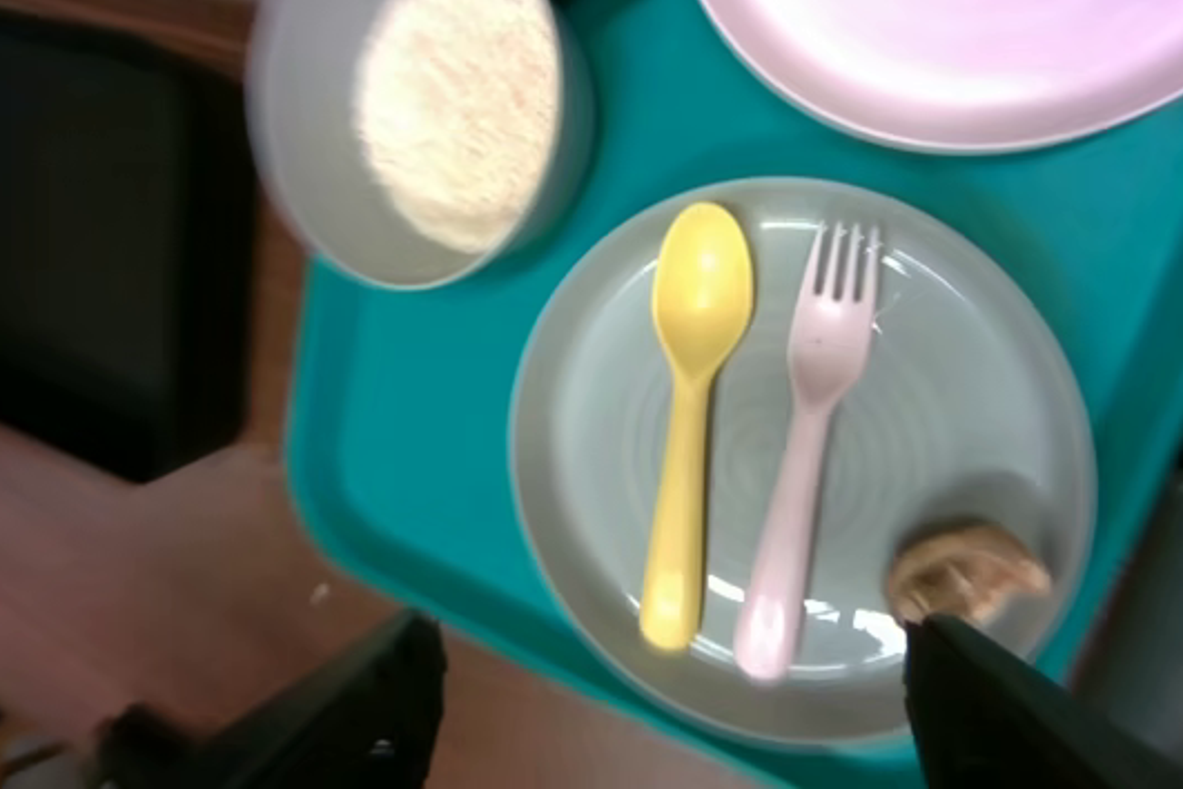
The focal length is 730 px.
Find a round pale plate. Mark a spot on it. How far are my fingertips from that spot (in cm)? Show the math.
Where the fingertips would meet: pixel (671, 650), depth ~ 9.5 cm
Round pale plate: pixel (959, 440), depth ~ 22.4 cm
Forward = object depth - fingertip depth = 22.4 - 9.5 = 12.9 cm
Right of the fingertips ~ 8.9 cm
Down from the fingertips ~ -1.8 cm
Straight-line distance = sqrt(forward**2 + right**2 + down**2) = sqrt(12.9**2 + 8.9**2 + (-1.8)**2) = 15.8 cm
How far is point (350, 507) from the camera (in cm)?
31.8
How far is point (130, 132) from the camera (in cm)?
32.9
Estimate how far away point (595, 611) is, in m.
0.271
